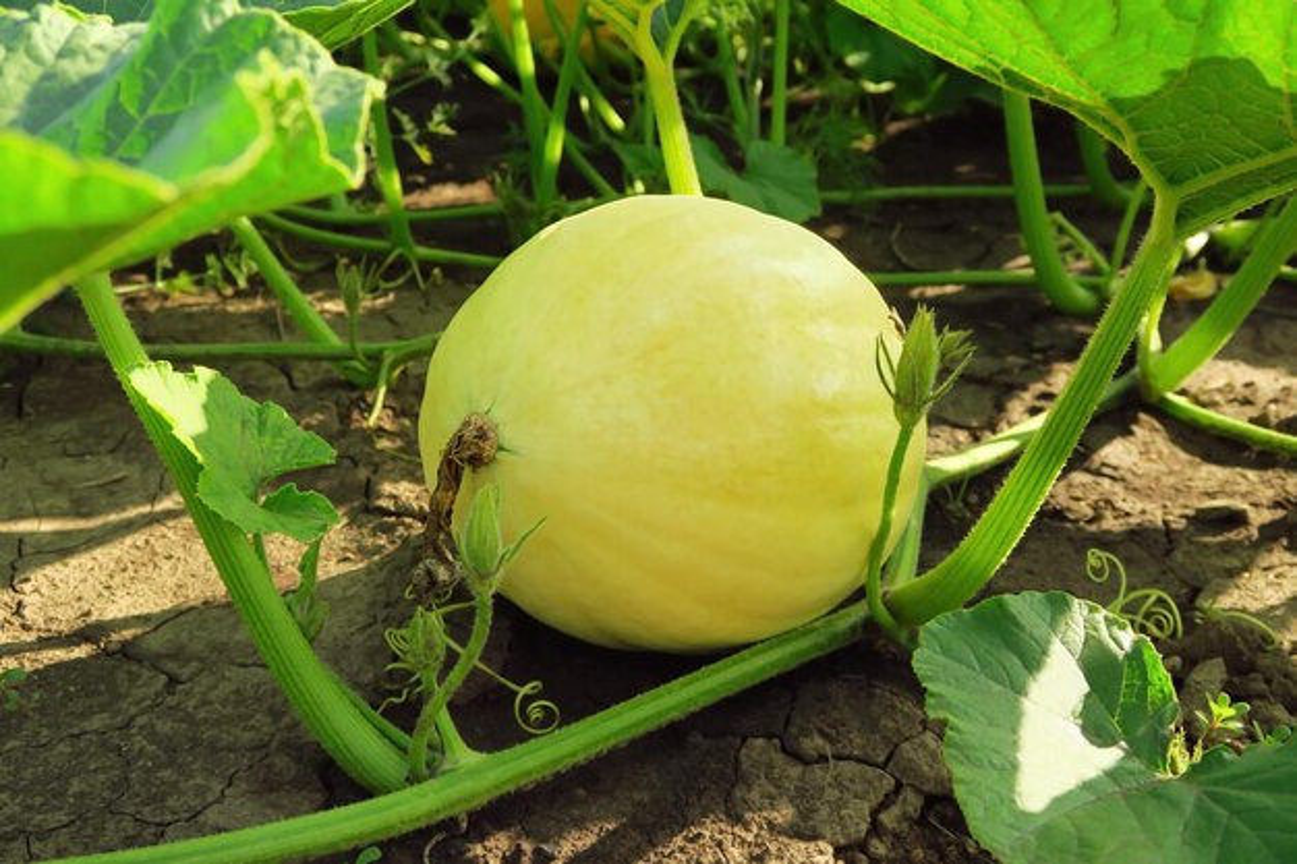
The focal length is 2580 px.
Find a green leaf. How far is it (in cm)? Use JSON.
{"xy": [241, 450], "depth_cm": 118.3}
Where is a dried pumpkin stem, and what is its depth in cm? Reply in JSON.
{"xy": [446, 496], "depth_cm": 123.5}
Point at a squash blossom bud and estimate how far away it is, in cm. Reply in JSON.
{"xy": [916, 369], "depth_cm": 113.5}
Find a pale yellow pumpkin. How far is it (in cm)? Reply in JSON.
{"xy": [676, 421], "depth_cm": 123.2}
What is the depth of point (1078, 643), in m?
1.15
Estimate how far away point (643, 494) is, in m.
1.23
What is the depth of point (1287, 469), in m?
1.56
